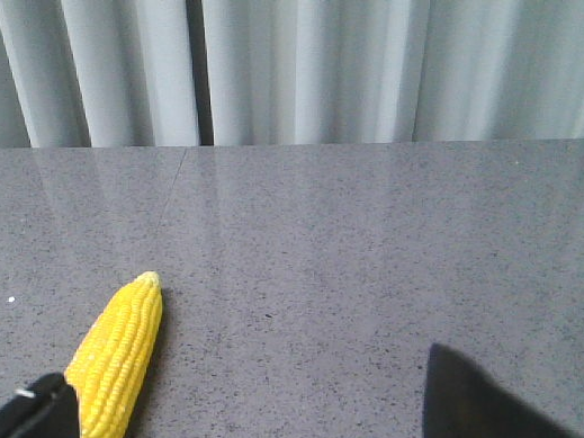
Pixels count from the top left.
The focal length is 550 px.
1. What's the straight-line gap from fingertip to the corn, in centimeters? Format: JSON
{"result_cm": 26.2}
